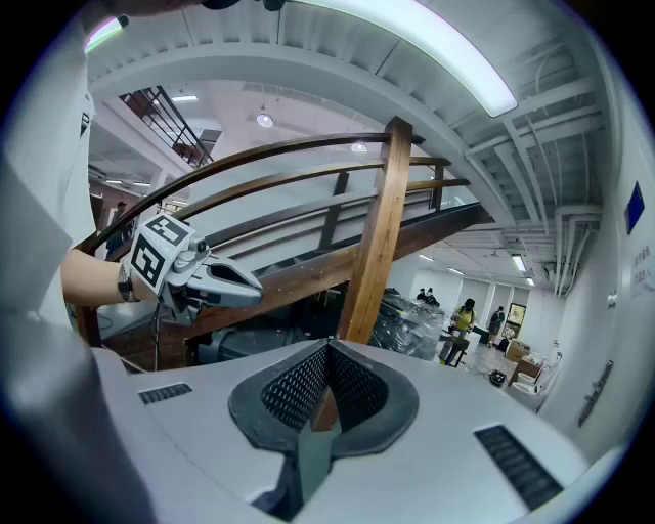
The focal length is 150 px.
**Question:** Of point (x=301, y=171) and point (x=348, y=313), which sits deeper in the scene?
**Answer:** point (x=348, y=313)

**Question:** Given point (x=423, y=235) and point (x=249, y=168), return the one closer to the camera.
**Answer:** point (x=423, y=235)

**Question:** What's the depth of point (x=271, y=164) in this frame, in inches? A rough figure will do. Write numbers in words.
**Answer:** seventy-five inches

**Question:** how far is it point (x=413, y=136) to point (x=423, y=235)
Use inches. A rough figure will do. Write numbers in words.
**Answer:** thirty-one inches

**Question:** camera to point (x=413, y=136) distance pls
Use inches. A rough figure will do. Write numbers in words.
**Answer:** thirty-five inches

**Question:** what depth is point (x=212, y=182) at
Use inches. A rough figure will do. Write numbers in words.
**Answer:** sixty-seven inches

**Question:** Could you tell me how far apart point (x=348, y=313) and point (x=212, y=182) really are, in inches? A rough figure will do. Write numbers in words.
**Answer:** ninety-four inches

